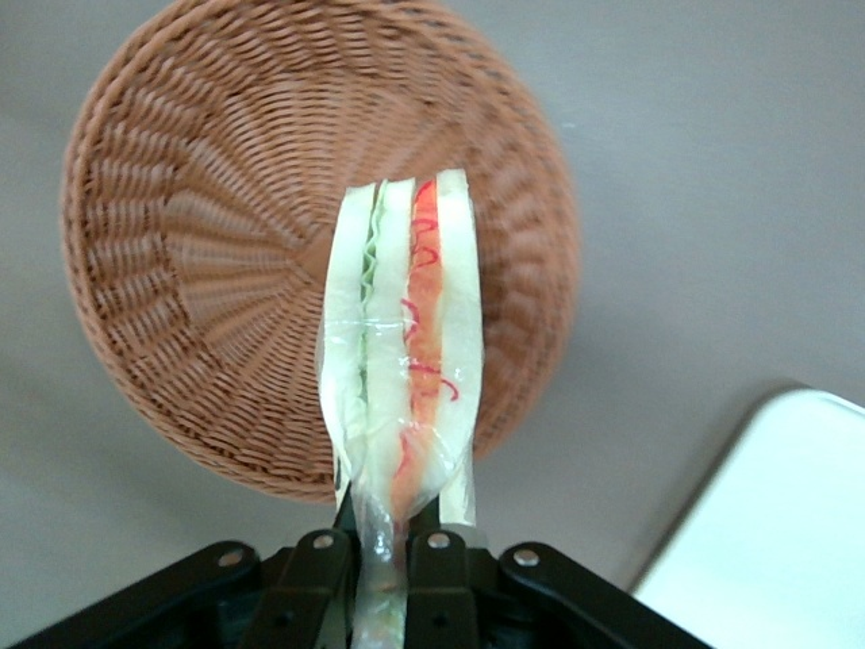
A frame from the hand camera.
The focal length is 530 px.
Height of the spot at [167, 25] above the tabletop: 5 centimeters
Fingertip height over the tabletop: 19 centimeters
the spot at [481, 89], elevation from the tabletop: 6 centimeters
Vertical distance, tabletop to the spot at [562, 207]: 6 centimeters
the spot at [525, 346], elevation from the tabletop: 5 centimeters
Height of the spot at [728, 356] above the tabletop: 0 centimeters
